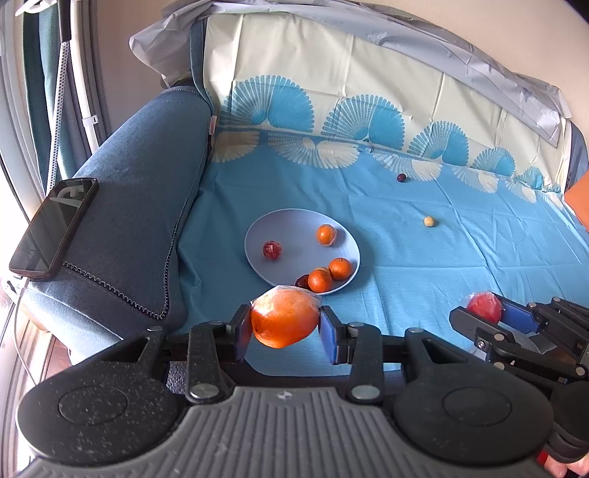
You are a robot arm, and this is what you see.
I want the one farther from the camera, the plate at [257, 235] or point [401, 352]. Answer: plate at [257, 235]
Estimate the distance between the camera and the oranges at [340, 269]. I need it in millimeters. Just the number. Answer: 434
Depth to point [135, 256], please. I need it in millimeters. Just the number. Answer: 294
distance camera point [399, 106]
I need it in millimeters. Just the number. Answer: 707
